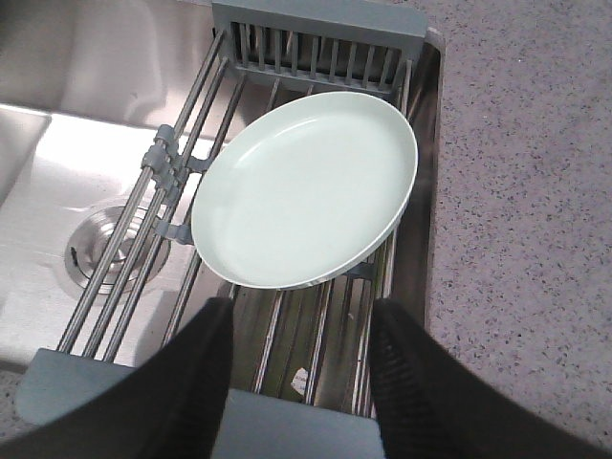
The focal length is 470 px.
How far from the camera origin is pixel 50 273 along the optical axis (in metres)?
0.459

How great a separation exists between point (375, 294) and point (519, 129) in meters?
0.168

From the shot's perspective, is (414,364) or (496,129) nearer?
(414,364)

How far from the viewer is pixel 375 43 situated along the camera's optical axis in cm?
41.8

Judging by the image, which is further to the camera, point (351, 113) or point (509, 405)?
point (351, 113)

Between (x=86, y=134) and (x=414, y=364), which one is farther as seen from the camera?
(x=86, y=134)

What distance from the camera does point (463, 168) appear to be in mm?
336

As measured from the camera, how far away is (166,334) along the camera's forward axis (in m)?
0.321

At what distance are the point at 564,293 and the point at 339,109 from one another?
21.1 centimetres

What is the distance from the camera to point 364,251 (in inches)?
11.48

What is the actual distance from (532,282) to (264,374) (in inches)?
6.92

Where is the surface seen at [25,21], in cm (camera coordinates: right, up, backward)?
(-27.8, 19.1, -46.7)

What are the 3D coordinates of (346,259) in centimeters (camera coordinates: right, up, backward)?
(2.6, -3.0, -30.7)

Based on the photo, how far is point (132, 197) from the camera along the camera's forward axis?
330 mm

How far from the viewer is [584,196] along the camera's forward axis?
1.066 ft

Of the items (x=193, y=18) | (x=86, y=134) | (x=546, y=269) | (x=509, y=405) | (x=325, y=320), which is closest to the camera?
(x=509, y=405)

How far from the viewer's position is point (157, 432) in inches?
2.43

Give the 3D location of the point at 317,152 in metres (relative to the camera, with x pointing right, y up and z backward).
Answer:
(0.009, 0.050, -0.383)

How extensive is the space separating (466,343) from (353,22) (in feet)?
0.923

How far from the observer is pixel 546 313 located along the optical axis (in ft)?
0.911

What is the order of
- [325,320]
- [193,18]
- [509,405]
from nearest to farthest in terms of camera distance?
[509,405] < [325,320] < [193,18]

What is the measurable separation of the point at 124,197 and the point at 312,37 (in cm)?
26.0

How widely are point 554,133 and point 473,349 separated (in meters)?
0.188
